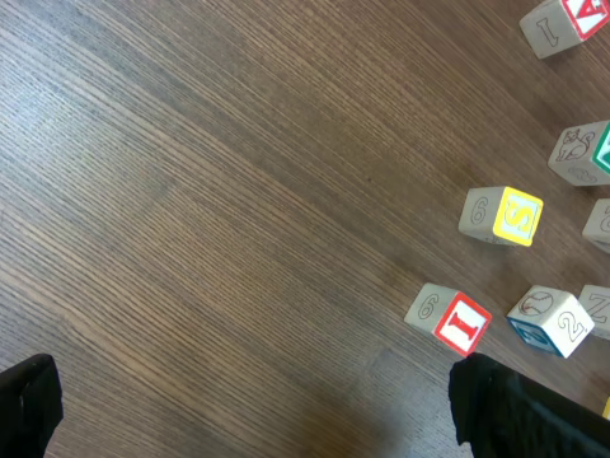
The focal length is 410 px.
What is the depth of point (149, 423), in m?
0.23
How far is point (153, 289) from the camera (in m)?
0.23
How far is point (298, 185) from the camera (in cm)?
24.5
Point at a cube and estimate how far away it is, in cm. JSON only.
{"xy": [550, 322], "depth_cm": 25.2}
